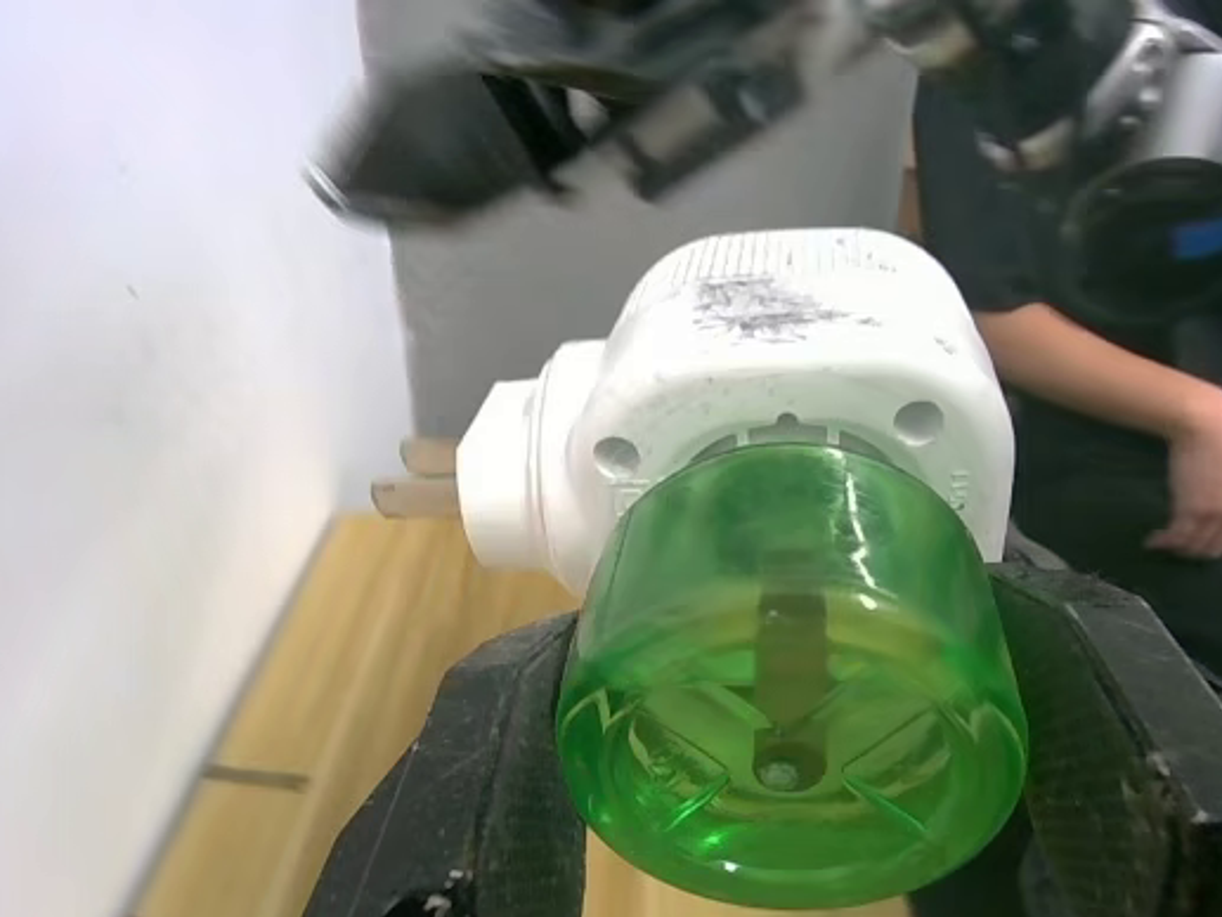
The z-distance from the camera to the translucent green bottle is 8.4 centimeters.
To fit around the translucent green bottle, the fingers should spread 3.9 centimeters.
